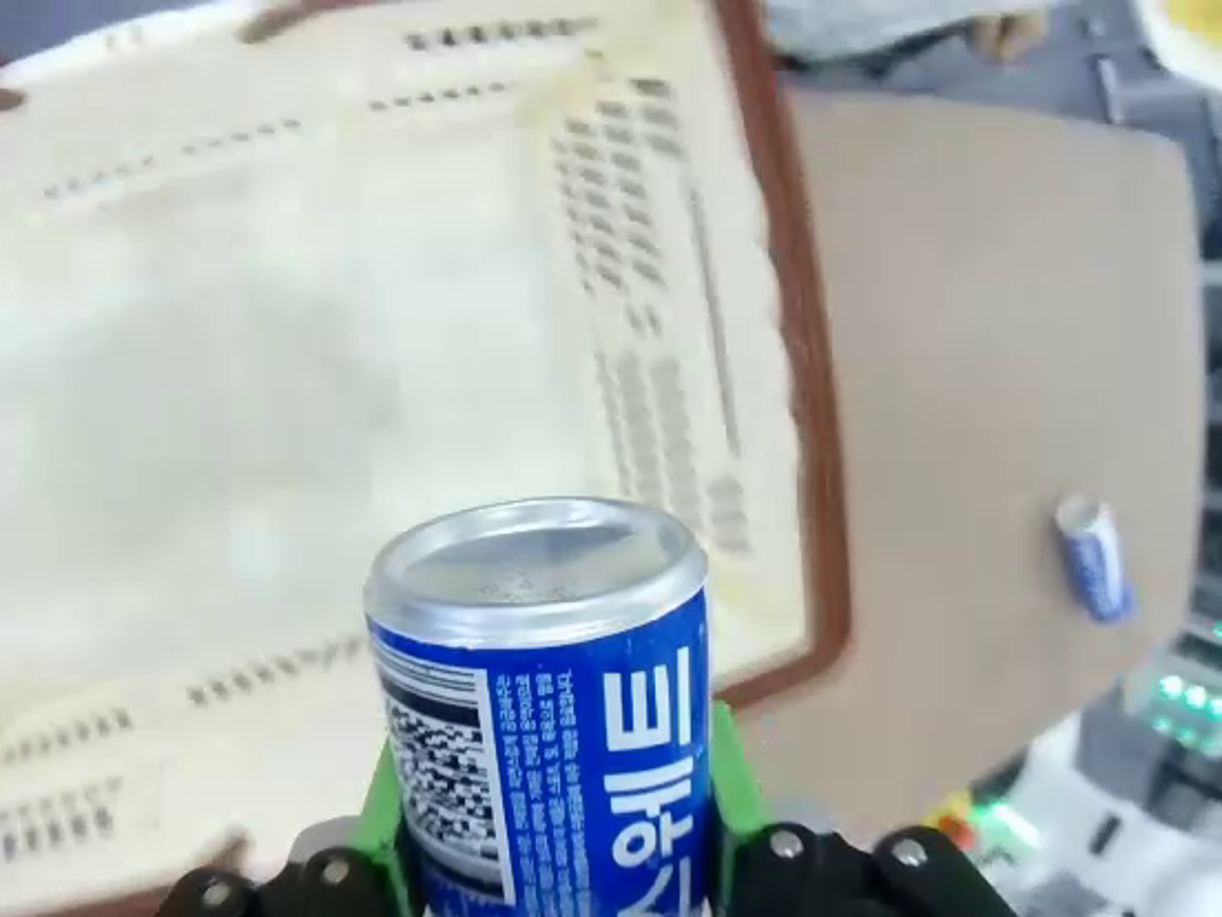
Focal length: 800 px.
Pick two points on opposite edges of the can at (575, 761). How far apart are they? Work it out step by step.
Real size ≈ 4.5 cm
Opposite edges: (396, 768), (706, 757)
Apparent size = √((706 − 396)² + (768 − 757)²) = 310 px
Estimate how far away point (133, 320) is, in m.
0.35
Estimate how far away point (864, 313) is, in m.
0.49
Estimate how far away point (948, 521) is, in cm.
56.0
